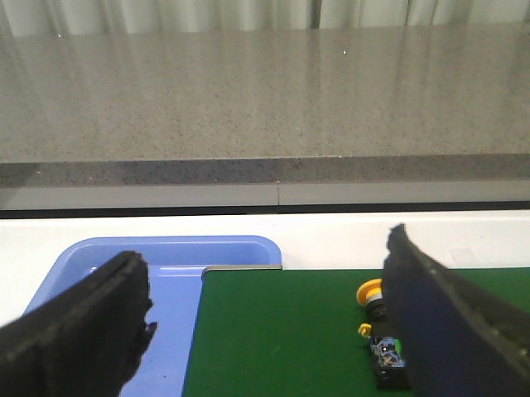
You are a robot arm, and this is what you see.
Prompt: Determine the displacement, expressed in the gripper frame, that brings the fingertips to the button at [364, 330].
(a) right by 84 millimetres, up by 160 millimetres, forward by 174 millimetres (b) right by 84 millimetres, down by 160 millimetres, forward by 174 millimetres (c) left by 84 millimetres, up by 160 millimetres, forward by 174 millimetres (d) left by 84 millimetres, down by 160 millimetres, forward by 174 millimetres
Response: (b) right by 84 millimetres, down by 160 millimetres, forward by 174 millimetres

Prompt: How much does the wrist need to advance for the fingertips to be even with the blue tray at [178, 274]?
(a) 691 millimetres (b) 468 millimetres (c) 317 millimetres
Response: (c) 317 millimetres

Prompt: Could you tell me how far to the left or right the blue tray at [178, 274] is from the fingers?
(a) left by 98 millimetres (b) right by 98 millimetres
Response: (a) left by 98 millimetres

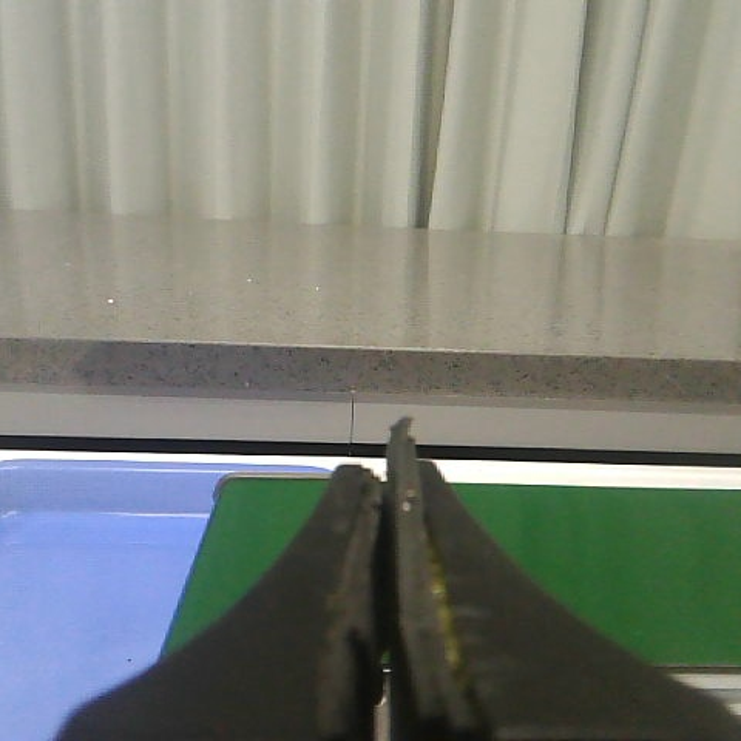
Prompt: Determine the displacement, expressed in the gripper frame, that brings the fingertips to the blue tray at [28, 604].
(a) right by 192 millimetres, down by 213 millimetres, forward by 251 millimetres (b) right by 192 millimetres, up by 213 millimetres, forward by 251 millimetres (c) left by 192 millimetres, up by 213 millimetres, forward by 251 millimetres (d) left by 192 millimetres, down by 213 millimetres, forward by 251 millimetres
Response: (d) left by 192 millimetres, down by 213 millimetres, forward by 251 millimetres

